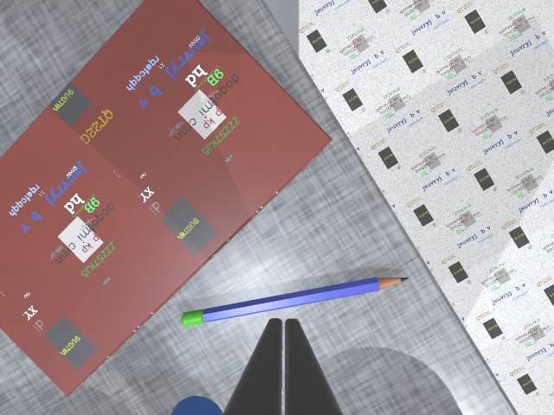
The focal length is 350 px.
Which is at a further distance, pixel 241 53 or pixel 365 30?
pixel 365 30

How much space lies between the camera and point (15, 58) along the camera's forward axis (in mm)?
180

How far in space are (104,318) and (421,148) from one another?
1.056m

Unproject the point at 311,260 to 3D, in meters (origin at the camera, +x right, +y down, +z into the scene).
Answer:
(0.017, 0.027, 0.178)

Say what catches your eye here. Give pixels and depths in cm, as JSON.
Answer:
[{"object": "pencil", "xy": [288, 300], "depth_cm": 17.4}, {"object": "box", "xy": [138, 183], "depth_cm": 15.4}]

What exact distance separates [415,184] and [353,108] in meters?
0.295

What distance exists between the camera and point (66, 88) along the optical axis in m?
0.153

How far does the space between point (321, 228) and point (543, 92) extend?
1.182m

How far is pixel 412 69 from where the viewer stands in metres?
1.043

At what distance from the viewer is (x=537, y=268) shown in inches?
41.80

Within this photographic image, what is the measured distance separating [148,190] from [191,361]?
3.72 inches

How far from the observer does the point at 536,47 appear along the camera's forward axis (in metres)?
1.018

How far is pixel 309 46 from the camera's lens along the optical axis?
1057mm

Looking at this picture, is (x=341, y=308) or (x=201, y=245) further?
(x=341, y=308)

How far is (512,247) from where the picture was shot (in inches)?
41.82

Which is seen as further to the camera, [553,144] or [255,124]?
[553,144]

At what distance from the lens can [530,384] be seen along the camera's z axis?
1088 millimetres

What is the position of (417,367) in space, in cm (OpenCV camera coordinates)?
(7.1, 8.0, 17.9)
